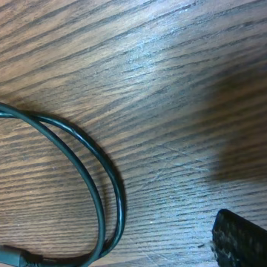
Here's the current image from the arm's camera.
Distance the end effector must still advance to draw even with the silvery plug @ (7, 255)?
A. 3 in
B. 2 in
B.
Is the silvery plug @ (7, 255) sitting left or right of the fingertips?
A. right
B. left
B.
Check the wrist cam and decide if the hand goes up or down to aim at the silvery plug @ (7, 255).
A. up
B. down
B.
